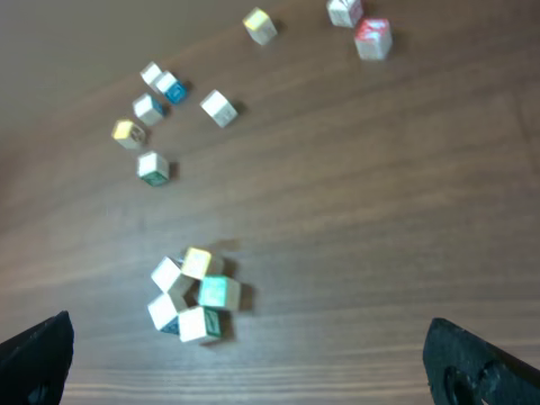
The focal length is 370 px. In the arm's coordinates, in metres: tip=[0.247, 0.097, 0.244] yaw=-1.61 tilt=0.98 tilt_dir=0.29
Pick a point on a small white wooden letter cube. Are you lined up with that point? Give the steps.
Small white wooden letter cube: at (200, 330)
Spot straight below the gripper: (384, 372)
Gap right in the image ~ -0.164 m
Gap up in the image ~ 0.039 m
Image right, in the arm's axes = (cos(yaw), sin(yaw)) = (cos(-1.61), sin(-1.61)) = (-0.039, -0.999)
Image up, in the arm's axes = (-sin(yaw), cos(yaw)) = (0.999, -0.039)
Move = gap right * image right + gap up * image up = -0.164 * (-0.039, -0.999) + 0.039 * (0.999, -0.039) = (0.045, 0.162) m
Target = tip + move = (0.247, 0.097) + (0.045, 0.162) = (0.292, 0.259) m
Distance to move = sqrt(0.045**2 + 0.162**2) = 0.168 m
Lined up (within 0.02 m)? 0.168 >= 0.02, so no
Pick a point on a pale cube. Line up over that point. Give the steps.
Pale cube: at (221, 290)
Spot straight below the gripper: (384, 372)
Gap right in the image ~ -0.142 m
Gap up in the image ~ 0.075 m
Image right, in the arm's axes = (cos(yaw), sin(yaw)) = (cos(-1.61), sin(-1.61)) = (-0.039, -0.999)
Image up, in the arm's axes = (-sin(yaw), cos(yaw)) = (0.999, -0.039)
Move = gap right * image right + gap up * image up = -0.142 * (-0.039, -0.999) + 0.075 * (0.999, -0.039) = (0.080, 0.139) m
Target = tip + move = (0.247, 0.097) + (0.080, 0.139) = (0.327, 0.236) m
Distance to move = sqrt(0.080**2 + 0.139**2) = 0.160 m
Lined up already (within 0.02 m)? 0.160 >= 0.02, so no
